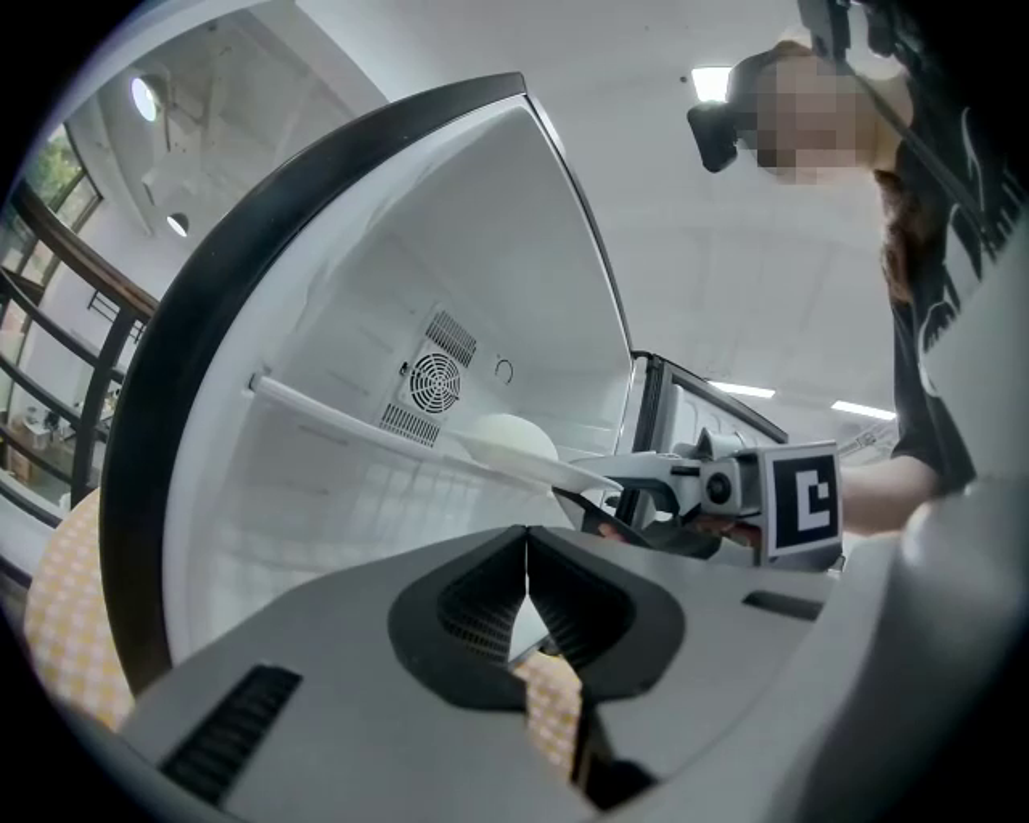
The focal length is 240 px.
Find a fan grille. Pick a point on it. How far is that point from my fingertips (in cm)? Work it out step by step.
Where the fingertips would meet: pixel (536, 522), depth ≈ 11.0 cm
Fan grille: pixel (434, 375), depth ≈ 31.1 cm
Forward = object depth - fingertip depth = 31.1 - 11.0 = 20.1 cm
Right of the fingertips ≈ -12.1 cm
Down from the fingertips ≈ -10.1 cm
Total distance = √(forward² + right² + down²) = √(20.1² + (-12.1)² + (-10.1)²) = 25.5 cm
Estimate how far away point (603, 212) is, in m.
2.024
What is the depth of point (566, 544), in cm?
8.7
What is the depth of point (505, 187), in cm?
16.7
